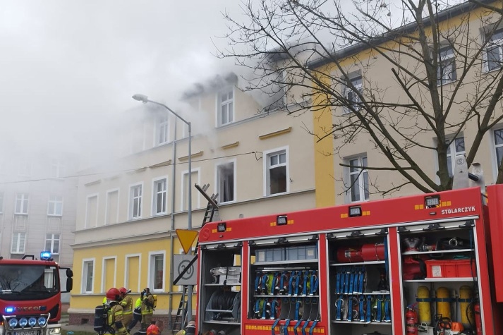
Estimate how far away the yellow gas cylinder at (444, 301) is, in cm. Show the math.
Endpoints: (443, 286), (443, 318)
True size ≈ 33.5 cm
Apparent size = 318 − 286 = 32 px
Focal length ≈ 480 px
Distance from the camera = focal length × true size / apparent size = 480 × 33.5 / 32 = 502.5 cm
